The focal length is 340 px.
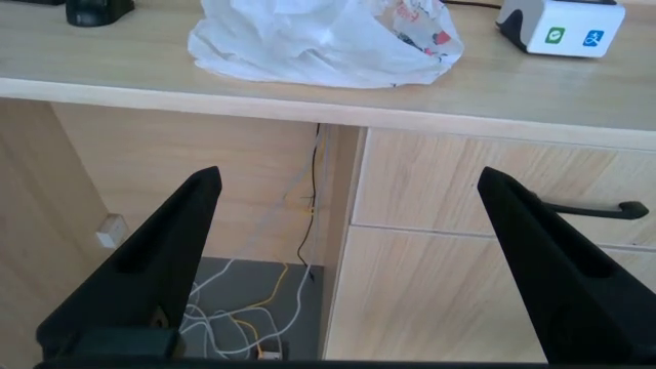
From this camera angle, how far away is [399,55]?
27.9 centimetres

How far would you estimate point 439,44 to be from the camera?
1.179 ft

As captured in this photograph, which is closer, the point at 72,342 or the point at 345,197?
the point at 72,342

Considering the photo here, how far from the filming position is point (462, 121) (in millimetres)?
296

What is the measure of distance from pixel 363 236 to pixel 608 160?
252mm

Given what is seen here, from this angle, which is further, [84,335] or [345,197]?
[345,197]

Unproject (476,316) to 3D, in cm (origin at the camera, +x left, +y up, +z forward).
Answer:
(-22.4, -19.7, 52.3)

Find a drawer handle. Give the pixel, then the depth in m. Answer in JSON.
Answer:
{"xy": [588, 209], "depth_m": 0.348}

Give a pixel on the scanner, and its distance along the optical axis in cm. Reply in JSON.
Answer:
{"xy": [563, 24], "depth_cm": 39.7}

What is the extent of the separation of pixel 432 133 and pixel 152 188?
1.00 m

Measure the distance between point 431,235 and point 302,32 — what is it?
27.1cm

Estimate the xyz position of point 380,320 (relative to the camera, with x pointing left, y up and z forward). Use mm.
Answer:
(-82, -212, 547)

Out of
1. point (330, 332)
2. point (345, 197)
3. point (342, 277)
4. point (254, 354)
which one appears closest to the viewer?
point (345, 197)

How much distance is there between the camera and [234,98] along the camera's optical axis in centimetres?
29.7

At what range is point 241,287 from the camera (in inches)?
47.27

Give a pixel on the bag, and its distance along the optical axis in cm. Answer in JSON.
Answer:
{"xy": [319, 41], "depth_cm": 24.7}

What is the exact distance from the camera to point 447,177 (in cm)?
34.2

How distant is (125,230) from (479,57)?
1.22 metres

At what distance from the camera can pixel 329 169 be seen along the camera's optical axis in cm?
96.1

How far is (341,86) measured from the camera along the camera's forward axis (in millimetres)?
305
